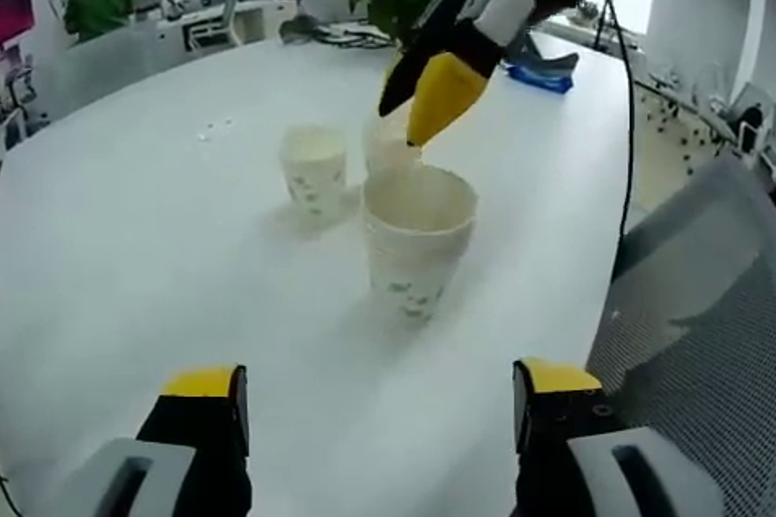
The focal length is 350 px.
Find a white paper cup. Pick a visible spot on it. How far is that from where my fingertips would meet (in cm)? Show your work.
Where the fingertips would meet: pixel (371, 344), depth: about 12.4 cm
White paper cup: pixel (311, 150), depth: about 33.8 cm
Ahead = object depth - fingertip depth = 33.8 - 12.4 = 21.4 cm
Right of the fingertips: about -6.4 cm
Down from the fingertips: about -11.1 cm
Distance = sqrt(ahead^2 + right^2 + down^2) = sqrt(21.4^2 + (-6.4)^2 + (-11.1)^2) = 24.9 cm
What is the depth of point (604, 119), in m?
0.634
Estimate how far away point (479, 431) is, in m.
0.192
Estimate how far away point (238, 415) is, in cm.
8.0
